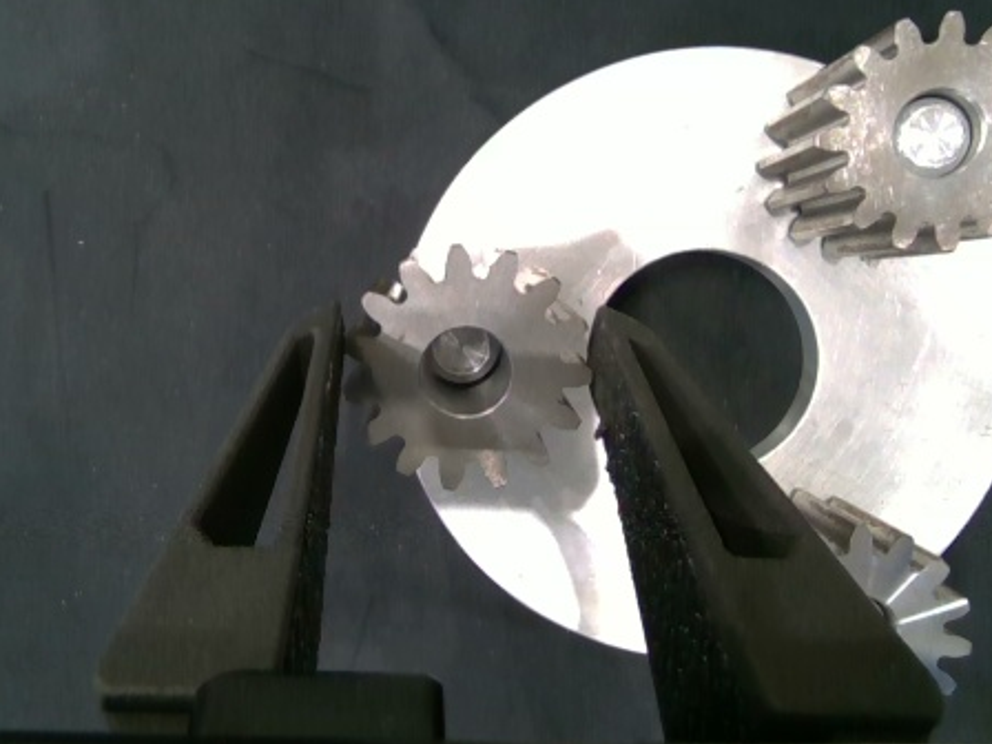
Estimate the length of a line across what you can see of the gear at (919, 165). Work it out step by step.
True size ≈ 4.2 cm
Edge pixels: (875, 39), (949, 250)
Size in the image = √((949 − 875)² + (250 − 39)²) = 224 px
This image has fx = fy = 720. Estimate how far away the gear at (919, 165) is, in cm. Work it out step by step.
Depth = focal length × true size ÷ size in the image = 720 × 4.2 ÷ 224 = 13.5 cm
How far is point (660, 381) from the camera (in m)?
0.104
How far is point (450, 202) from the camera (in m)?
0.162
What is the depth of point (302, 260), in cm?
17.4
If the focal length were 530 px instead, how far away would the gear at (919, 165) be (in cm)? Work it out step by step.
Depth = focal length × true size ÷ size in the image = 530 × 4.2 ÷ 224 = 9.9 cm
